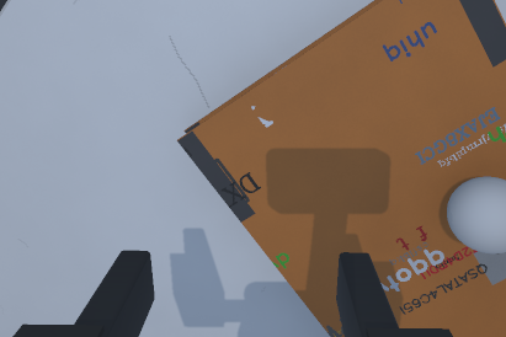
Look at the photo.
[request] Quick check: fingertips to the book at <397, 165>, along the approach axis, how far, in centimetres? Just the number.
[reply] 4.6
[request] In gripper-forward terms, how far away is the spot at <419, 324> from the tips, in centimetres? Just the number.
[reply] 4.6
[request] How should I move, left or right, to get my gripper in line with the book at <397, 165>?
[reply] right
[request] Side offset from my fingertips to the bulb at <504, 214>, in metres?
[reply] 0.096 to the right
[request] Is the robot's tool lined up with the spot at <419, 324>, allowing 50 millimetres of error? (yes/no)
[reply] no
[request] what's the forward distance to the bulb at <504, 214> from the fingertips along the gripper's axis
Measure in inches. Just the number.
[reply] 0.6
